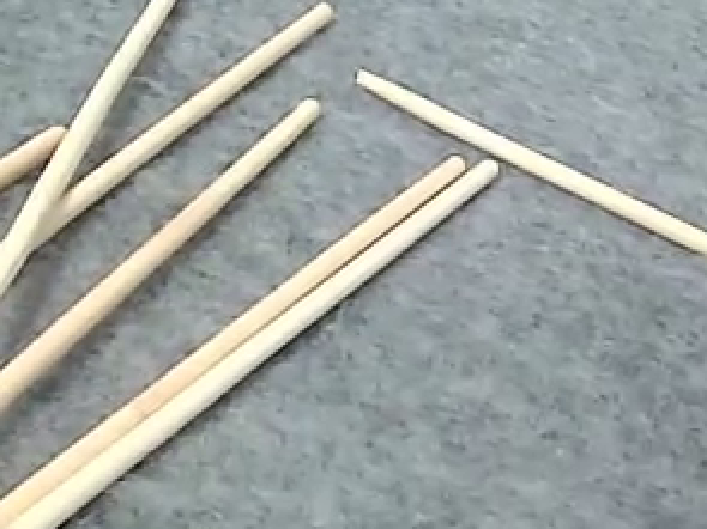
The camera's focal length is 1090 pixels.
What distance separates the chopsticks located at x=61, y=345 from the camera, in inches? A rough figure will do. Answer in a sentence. In camera coordinates, the chopsticks located at x=61, y=345 has a depth of 9 in.
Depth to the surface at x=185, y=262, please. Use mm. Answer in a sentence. The surface at x=185, y=262 lies at roughly 267 mm from the camera.
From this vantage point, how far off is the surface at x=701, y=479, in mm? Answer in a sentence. The distance between the lens and the surface at x=701, y=479 is 242 mm.
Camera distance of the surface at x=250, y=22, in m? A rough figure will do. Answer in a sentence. The range from the camera to the surface at x=250, y=22 is 0.33 m.
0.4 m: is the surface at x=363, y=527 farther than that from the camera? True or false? false
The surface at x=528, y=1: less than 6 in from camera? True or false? false
